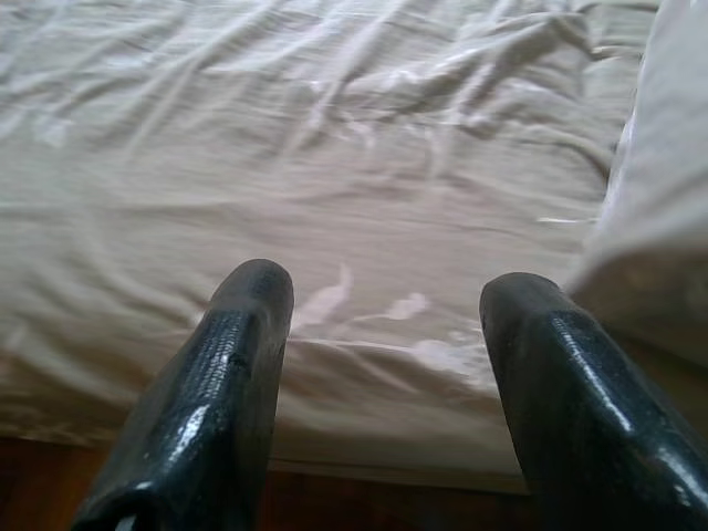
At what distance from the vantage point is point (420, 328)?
1.056 ft

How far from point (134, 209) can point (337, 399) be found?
22.9 cm

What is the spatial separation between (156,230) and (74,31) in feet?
0.905

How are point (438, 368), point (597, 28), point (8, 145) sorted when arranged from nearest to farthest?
point (438, 368) < point (8, 145) < point (597, 28)

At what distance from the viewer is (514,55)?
430 millimetres

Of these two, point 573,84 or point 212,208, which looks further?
point 573,84

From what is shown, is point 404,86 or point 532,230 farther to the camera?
point 404,86

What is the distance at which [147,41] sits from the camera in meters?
0.455

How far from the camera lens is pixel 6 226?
1.194 feet

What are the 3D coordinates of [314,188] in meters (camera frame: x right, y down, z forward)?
(-0.033, -0.063, 0.376)

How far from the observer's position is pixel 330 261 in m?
0.346

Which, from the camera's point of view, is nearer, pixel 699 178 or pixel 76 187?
pixel 699 178

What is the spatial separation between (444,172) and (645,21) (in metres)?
0.304

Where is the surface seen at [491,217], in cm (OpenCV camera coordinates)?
(11.3, -3.7, 36.2)

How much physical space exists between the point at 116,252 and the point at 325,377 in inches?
7.64

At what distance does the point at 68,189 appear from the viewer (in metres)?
0.379

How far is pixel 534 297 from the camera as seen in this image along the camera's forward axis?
84 mm

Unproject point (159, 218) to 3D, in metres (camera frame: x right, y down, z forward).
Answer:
(-0.159, -0.036, 0.365)

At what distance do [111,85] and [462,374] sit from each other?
41.6 cm

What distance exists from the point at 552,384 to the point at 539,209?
32.8 cm

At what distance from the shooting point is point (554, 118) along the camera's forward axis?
1.330ft

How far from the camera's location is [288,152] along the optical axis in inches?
15.43

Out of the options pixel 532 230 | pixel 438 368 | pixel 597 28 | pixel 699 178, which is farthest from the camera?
pixel 597 28
